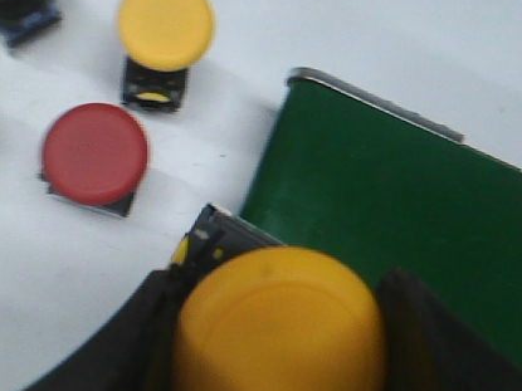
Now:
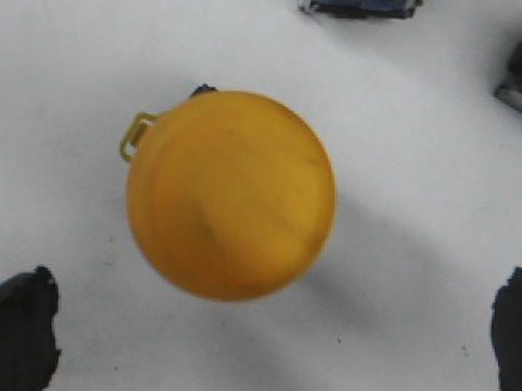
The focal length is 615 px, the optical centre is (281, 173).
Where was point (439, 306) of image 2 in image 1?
[43, 350]
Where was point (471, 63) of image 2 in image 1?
[34, 180]
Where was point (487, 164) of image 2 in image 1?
[60, 243]
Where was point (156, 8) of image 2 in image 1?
out of view
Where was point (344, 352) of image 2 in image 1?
out of view
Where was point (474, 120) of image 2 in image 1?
[45, 216]
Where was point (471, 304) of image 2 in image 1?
[68, 343]
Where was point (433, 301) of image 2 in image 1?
[38, 347]
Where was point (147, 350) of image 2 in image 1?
out of view
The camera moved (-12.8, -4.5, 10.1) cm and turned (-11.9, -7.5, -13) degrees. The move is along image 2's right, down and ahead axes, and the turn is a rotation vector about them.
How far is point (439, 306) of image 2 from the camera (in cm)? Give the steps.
In image 1: (43, 350)
Lens distortion: small
With the camera's turn undone = (43, 350) rotated by (11.9, 7.5, 13) degrees = (119, 169)
Disparity in x = 119 - 439 = -320 px
Pixels from centre = 119 - 281 = -162 px
Depth = (focal length * move right - pixels from centre * move ahead) / disparity = (615 * (-12.8) - (-162) * 10.1) / (-320) = (-7872 - (-1636.2)) / (-320) = -6235.8 / (-320) = 19.5 cm
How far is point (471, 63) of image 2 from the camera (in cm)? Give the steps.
In image 1: (34, 180)
Lens distortion: small
With the camera's turn undone = (34, 180) rotated by (11.9, 7.5, 13) degrees = (136, 7)
Disparity in x = 136 - 471 = -335 px
Pixels from centre = 136 - 281 = -145 px
Depth = (focal length * move right - pixels from centre * move ahead) / disparity = (615 * (-12.8) - (-145) * 10.1) / (-335) = (-7872 - (-1464.5)) / (-335) = -6407.5 / (-335) = 19.1 cm
